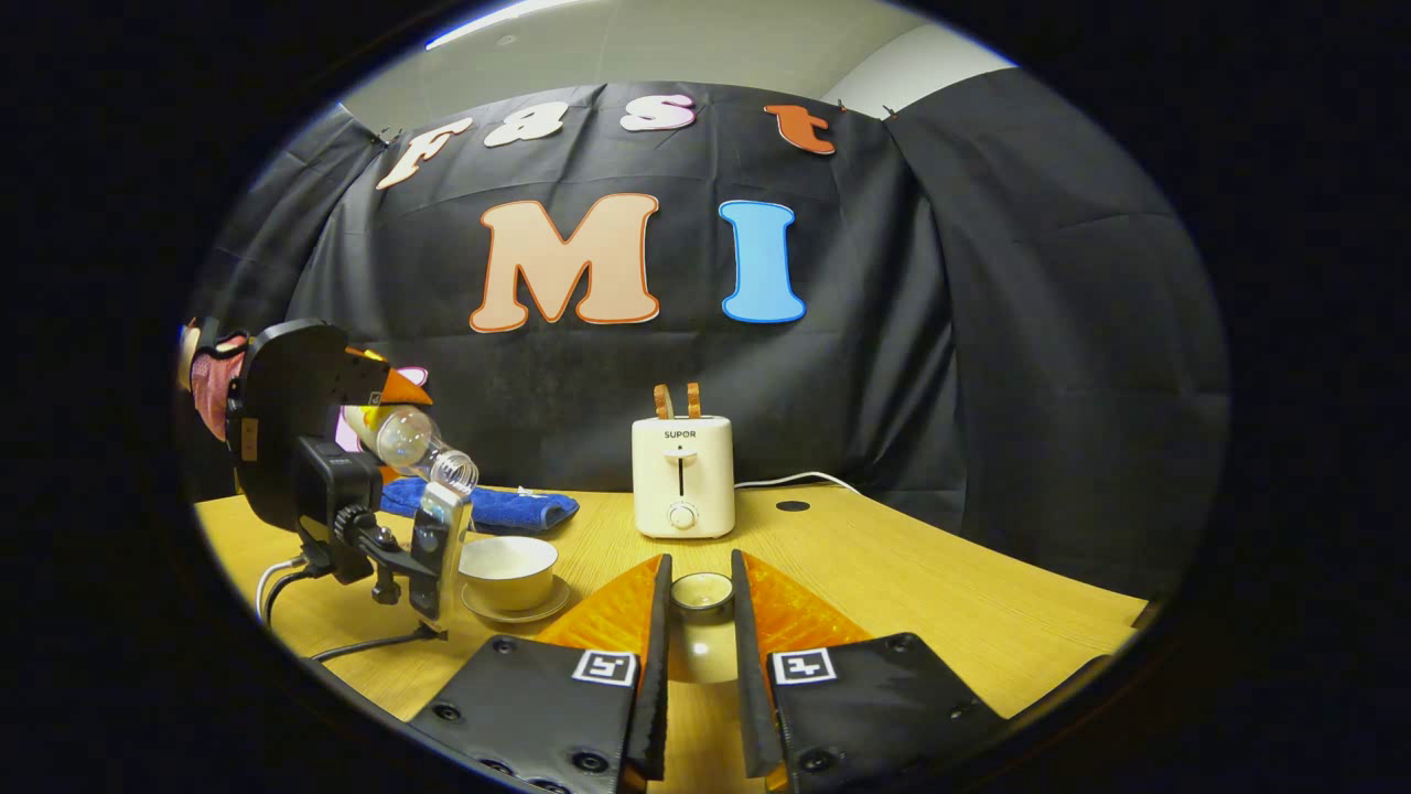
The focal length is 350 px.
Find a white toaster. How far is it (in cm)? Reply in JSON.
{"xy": [684, 448], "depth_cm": 44.7}
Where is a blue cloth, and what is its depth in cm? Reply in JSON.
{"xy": [507, 514], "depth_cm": 41.7}
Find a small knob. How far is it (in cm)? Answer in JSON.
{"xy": [684, 516], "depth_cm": 43.5}
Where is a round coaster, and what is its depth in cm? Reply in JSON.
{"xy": [507, 615], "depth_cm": 20.6}
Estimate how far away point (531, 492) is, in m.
0.68
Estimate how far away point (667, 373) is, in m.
0.73
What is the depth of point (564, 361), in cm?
68.3
